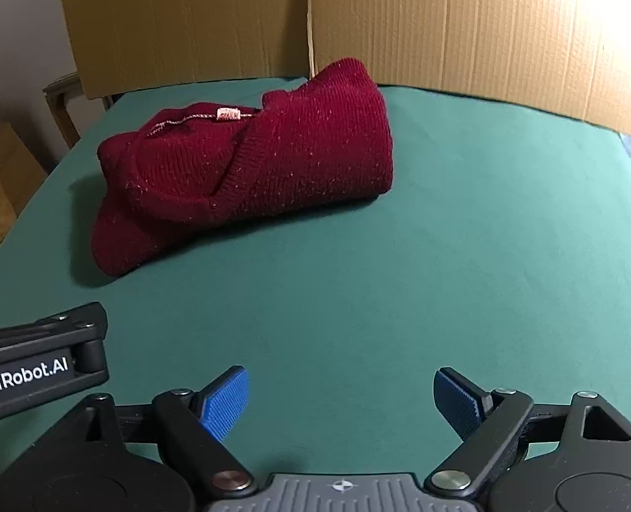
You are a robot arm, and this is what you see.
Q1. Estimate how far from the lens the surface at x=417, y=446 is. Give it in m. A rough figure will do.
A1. 0.20 m

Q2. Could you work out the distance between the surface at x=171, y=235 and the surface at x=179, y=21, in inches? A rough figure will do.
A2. 14 in

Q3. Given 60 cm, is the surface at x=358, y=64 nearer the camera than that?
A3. yes

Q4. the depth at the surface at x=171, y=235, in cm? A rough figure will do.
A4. 29 cm

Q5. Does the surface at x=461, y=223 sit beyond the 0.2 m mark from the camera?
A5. yes

